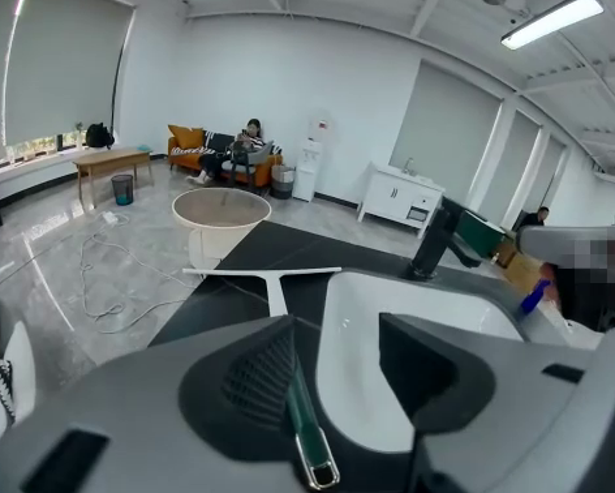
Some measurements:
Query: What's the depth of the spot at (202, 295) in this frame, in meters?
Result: 0.255 m
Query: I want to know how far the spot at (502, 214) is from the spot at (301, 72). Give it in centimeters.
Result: 409.1 cm
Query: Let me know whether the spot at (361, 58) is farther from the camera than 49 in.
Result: Yes
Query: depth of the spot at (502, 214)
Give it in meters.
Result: 2.464 m
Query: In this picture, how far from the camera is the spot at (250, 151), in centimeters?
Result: 206.2 cm
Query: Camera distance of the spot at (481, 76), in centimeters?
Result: 153.6 cm
